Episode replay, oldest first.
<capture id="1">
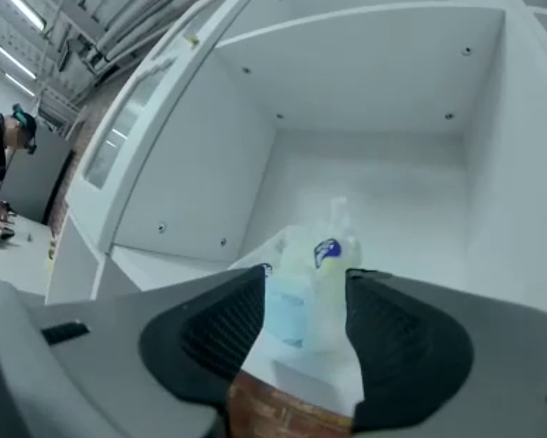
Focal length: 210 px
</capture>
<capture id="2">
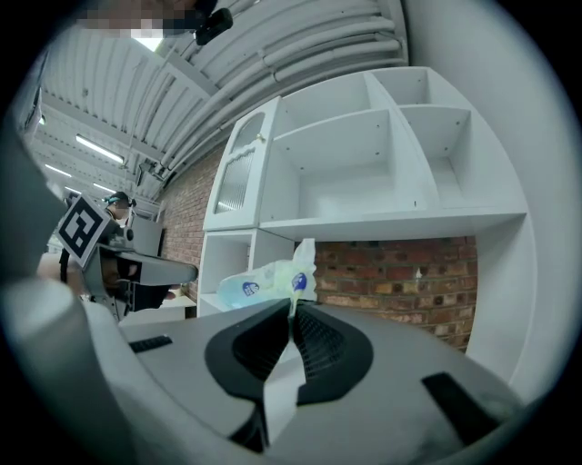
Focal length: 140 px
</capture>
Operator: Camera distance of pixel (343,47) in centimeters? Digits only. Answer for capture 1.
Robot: 19.4
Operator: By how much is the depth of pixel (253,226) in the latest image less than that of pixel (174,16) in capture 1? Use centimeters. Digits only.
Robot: 63.4
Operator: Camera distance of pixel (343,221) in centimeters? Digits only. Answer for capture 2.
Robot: 26.8
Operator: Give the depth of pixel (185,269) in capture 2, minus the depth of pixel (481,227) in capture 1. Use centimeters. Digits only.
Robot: -4.3
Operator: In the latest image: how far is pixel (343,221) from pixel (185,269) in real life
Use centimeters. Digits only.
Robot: 28.4
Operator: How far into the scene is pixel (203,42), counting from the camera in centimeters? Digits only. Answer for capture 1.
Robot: 24.4
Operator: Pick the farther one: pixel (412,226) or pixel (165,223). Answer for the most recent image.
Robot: pixel (165,223)
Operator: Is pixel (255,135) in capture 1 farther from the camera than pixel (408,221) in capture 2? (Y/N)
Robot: Y
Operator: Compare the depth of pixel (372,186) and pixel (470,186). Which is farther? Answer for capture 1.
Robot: pixel (372,186)
